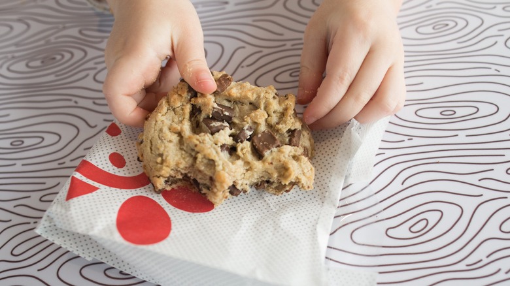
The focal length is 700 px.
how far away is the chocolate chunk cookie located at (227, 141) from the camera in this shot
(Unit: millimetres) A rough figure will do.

363 mm

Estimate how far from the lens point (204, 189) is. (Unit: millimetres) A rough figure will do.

363 mm

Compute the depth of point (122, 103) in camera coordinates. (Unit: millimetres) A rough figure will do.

385 mm

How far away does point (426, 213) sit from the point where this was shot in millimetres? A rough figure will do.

373 mm

